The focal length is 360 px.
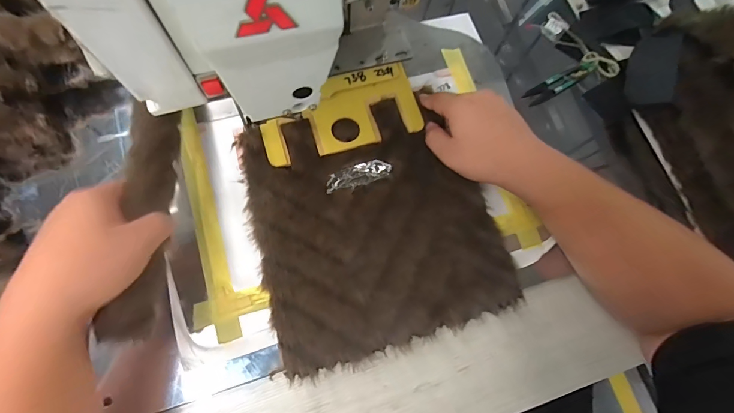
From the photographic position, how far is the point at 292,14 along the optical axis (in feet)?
0.721

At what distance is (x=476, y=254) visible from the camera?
37.2 cm

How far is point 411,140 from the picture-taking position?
412 millimetres

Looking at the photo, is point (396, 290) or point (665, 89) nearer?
point (396, 290)

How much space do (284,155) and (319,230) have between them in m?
0.095

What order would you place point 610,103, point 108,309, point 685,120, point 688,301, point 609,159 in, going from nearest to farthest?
point 108,309 < point 688,301 < point 685,120 < point 610,103 < point 609,159

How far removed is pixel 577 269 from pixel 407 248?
180 mm

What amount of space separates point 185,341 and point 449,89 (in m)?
0.409

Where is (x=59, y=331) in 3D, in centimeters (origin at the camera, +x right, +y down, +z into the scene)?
(-20.8, 8.4, 24.1)

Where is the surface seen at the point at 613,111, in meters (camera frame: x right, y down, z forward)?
(0.345, -0.133, 0.500)

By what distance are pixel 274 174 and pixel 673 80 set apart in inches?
18.44

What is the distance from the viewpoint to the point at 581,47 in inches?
18.91

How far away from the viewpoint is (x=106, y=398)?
0.325m

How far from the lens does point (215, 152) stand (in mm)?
397

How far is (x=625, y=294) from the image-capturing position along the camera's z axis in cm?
36.4

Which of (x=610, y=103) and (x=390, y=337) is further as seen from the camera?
(x=610, y=103)

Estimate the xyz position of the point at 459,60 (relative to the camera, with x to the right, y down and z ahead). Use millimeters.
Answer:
(118, -188, 457)

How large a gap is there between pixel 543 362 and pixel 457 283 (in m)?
0.136

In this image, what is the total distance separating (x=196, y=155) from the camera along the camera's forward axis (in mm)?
397

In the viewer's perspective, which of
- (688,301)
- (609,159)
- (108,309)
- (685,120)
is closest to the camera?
(108,309)

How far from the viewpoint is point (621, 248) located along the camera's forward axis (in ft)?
1.065

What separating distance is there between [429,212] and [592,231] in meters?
0.149

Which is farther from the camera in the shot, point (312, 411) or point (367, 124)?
point (367, 124)
